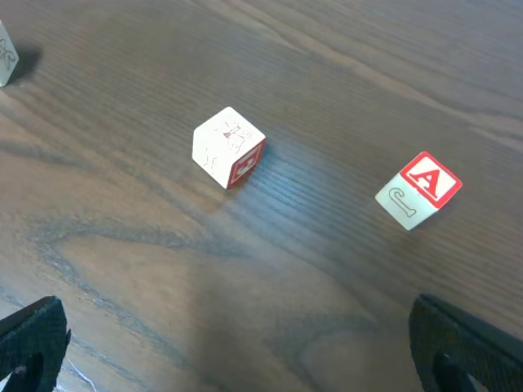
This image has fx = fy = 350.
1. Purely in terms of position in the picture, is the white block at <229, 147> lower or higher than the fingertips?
higher
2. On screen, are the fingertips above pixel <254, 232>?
no
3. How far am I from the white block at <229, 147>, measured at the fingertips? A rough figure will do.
12 centimetres
